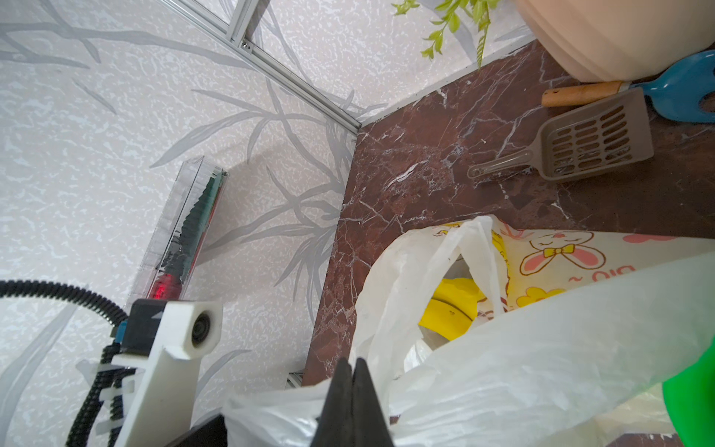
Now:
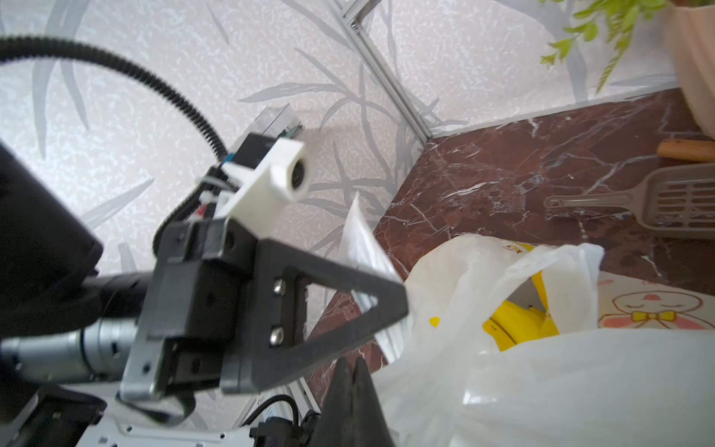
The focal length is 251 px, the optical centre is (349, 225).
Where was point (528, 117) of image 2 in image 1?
[436, 88]
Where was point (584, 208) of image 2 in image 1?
[500, 171]
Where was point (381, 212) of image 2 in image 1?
[336, 215]
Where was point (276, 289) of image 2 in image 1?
moved
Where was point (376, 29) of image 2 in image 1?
[269, 43]
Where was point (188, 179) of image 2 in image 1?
[126, 270]
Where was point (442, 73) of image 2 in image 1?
[348, 67]
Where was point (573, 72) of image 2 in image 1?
[461, 38]
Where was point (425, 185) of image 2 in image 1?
[367, 179]
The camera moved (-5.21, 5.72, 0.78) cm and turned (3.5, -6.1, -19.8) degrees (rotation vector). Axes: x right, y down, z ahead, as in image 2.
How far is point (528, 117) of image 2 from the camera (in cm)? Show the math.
Match in image 1: (436, 88)
Lens distortion: small, but non-square pixels can throw off triangulation
Depth by eye ≈ 54.5 cm
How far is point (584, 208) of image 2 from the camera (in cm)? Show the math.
Match in image 1: (500, 171)
Lens distortion: small
Corrected for the turn = (500, 171) rotated by (-3.5, 6.1, 19.8) degrees = (545, 246)
Shift in x = 545 − 584 = -39 px
Pixels from centre = 545 − 349 = 196 px
Depth = (focal length × move right − pixels from centre × move ahead) ÷ shift = (251 × (-5.21) − 196 × 0.78) ÷ (-39) = (-1307.71 − 152.88) ÷ (-39) = -1460.59 ÷ (-39) = 37.5 cm
